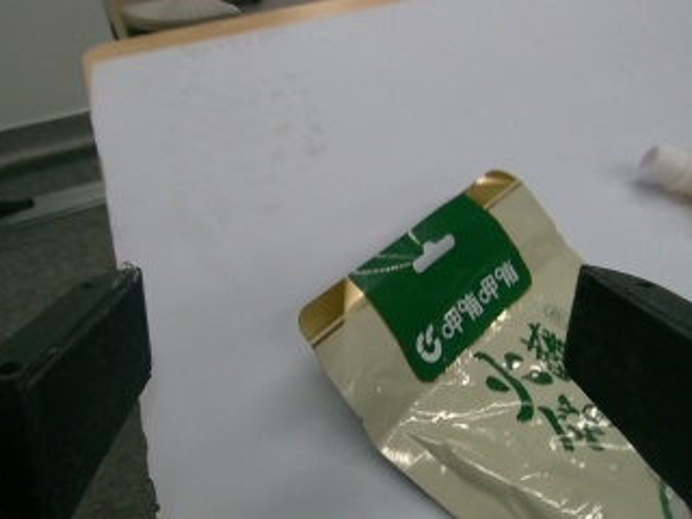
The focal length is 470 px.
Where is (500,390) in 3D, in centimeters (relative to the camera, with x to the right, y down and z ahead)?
(5.5, 4.7, 17.5)

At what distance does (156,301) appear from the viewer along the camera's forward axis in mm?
199

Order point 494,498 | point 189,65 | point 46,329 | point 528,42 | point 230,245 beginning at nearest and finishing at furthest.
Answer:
point 46,329 < point 494,498 < point 230,245 < point 189,65 < point 528,42

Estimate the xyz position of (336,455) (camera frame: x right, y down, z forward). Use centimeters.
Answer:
(-0.4, 6.7, 16.0)

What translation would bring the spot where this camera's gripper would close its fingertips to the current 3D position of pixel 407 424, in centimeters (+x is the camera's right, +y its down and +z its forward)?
(2.0, 5.0, 4.9)

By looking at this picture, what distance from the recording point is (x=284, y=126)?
293mm

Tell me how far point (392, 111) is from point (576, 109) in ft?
0.38

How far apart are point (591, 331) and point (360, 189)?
17.2cm

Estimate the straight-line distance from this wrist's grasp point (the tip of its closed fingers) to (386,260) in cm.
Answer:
6.1

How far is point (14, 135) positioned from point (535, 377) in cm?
149.4

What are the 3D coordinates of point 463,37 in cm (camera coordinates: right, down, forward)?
(9.3, -17.7, 38.1)

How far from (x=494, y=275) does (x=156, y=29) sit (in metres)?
1.84

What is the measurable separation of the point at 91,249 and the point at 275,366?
1095 millimetres

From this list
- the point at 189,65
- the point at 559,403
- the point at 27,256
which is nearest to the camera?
the point at 559,403

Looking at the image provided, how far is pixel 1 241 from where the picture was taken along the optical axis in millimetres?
1107

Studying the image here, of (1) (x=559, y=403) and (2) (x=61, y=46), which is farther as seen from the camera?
(2) (x=61, y=46)

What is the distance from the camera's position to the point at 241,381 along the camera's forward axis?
17.6 cm

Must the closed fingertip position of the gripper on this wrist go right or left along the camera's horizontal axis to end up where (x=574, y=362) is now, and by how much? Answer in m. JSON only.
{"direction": "right", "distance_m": 0.046}

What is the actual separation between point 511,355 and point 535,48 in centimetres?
28.0

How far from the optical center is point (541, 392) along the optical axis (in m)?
0.17

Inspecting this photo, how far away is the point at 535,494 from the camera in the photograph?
15.3 centimetres

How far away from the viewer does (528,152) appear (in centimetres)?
27.8

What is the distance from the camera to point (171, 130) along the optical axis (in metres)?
0.29

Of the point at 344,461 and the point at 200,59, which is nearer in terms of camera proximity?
the point at 344,461

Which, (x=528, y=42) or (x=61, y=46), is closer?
(x=528, y=42)

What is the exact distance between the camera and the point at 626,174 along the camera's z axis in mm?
266

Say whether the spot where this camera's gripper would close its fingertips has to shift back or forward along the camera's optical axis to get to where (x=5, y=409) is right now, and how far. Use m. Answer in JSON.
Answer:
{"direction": "back", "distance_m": 0.059}
